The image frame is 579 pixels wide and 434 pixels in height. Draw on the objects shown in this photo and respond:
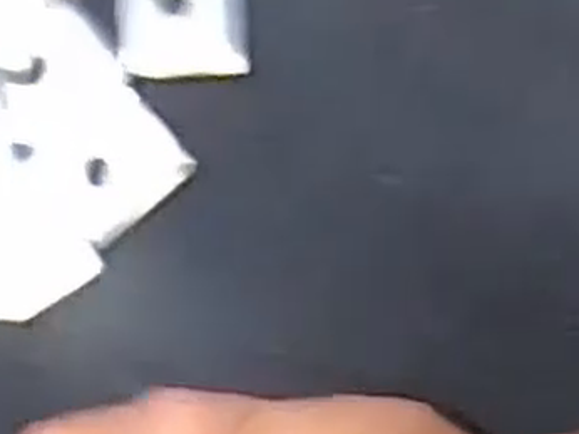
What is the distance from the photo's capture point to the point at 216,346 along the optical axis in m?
0.232

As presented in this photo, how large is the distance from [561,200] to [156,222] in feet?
0.250

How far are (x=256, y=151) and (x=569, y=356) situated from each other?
0.070 meters

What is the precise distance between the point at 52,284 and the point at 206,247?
0.097 feet

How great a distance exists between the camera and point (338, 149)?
0.788 ft

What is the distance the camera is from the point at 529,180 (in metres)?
0.243

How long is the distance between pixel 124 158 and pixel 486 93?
0.068 m

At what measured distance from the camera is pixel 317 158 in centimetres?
24.0

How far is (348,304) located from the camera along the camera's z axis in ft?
0.778

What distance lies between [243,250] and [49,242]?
36 millimetres

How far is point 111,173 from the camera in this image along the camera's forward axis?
231 millimetres

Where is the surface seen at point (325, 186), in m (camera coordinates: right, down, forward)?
(0.007, -0.006, 0.240)

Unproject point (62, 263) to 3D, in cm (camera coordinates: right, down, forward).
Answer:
(-4.1, 0.8, 22.6)

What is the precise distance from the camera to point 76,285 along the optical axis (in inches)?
8.91

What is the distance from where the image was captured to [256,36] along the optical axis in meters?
0.238

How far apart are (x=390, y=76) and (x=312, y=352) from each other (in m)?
0.054

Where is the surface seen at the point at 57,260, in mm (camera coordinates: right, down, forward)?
(-42, 8, 226)

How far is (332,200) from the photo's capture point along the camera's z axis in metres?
0.240
